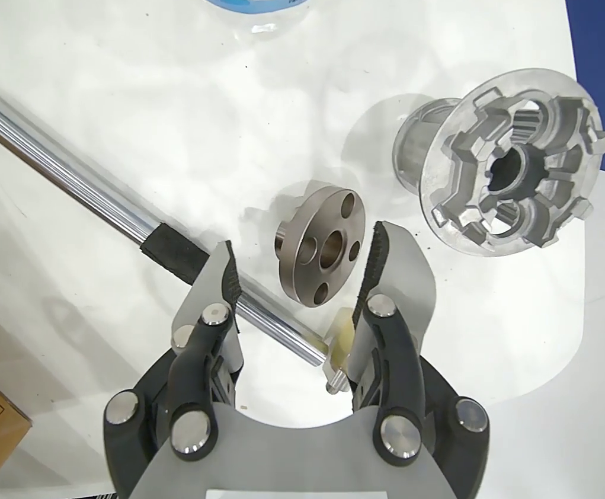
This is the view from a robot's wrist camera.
sensor-to-pixel (358, 200) distance: 13.5 centimeters.
pixel (335, 489) vs pixel (550, 329) nearer: Pixel (335, 489).
distance camera to pixel (208, 194): 14.6 centimeters.
distance from pixel (54, 237) to pixel (358, 200): 17.1 centimeters.
pixel (507, 310) depth from viewpoint: 17.6 centimeters.
depth to pixel (475, 172): 8.0 centimeters.
pixel (208, 194) ↔ pixel (507, 310) distance: 19.6 centimeters.
pixel (54, 237) z-depth: 16.0 centimeters.
